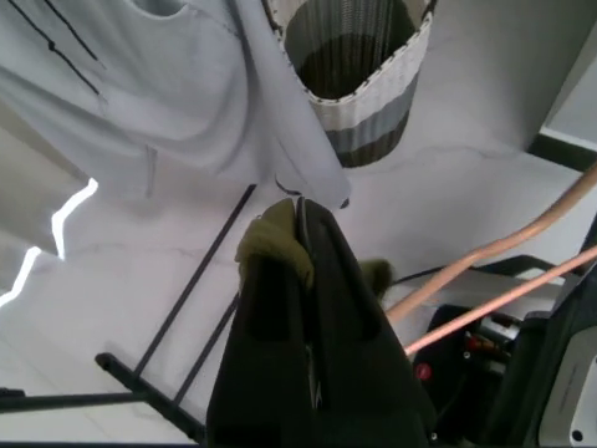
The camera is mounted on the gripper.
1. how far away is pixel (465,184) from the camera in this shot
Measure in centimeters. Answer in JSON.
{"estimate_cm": 115.6}
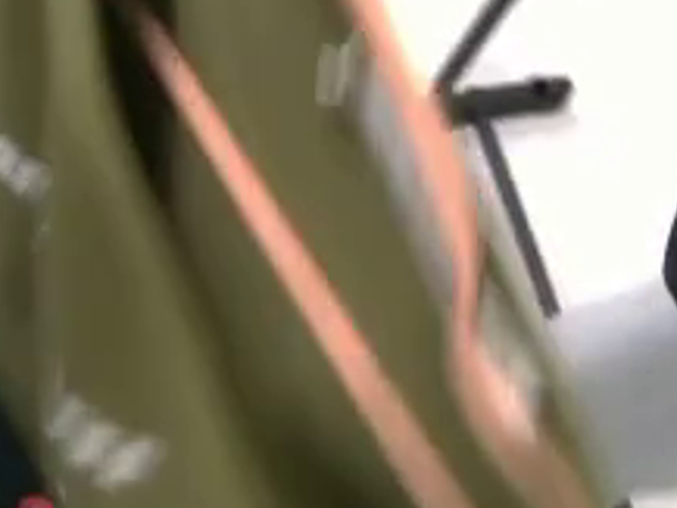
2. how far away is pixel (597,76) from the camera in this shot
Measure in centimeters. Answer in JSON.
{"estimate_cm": 133.7}
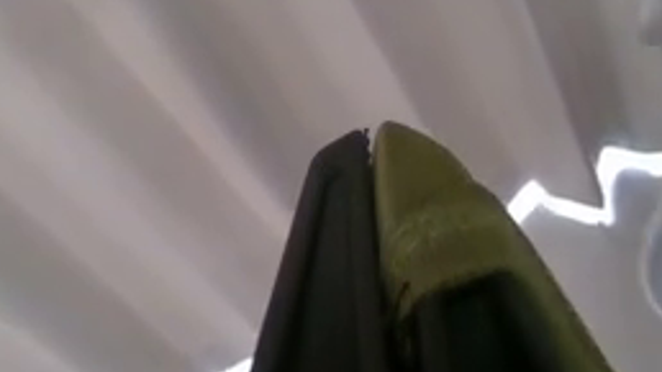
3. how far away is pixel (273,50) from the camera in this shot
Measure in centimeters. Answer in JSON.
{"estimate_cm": 106.7}
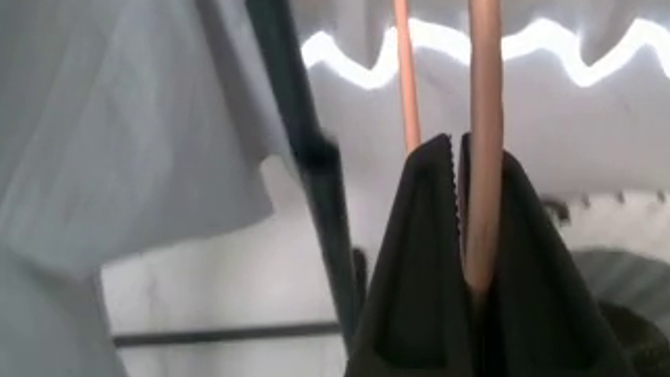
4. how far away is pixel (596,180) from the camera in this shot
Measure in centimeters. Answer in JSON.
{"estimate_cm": 116.6}
